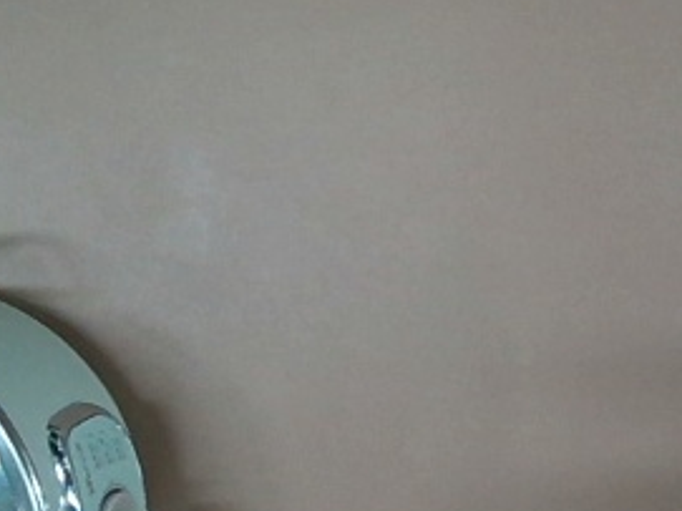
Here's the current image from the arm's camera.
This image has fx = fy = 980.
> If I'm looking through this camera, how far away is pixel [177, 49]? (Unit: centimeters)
58.5 centimeters
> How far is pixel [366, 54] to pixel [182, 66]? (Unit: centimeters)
10.4 centimeters
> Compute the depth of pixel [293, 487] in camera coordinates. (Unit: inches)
22.2 inches
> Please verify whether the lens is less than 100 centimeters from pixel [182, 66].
Yes
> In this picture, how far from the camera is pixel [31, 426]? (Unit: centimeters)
46.2 centimeters
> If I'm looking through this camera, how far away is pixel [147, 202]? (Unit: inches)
23.0 inches
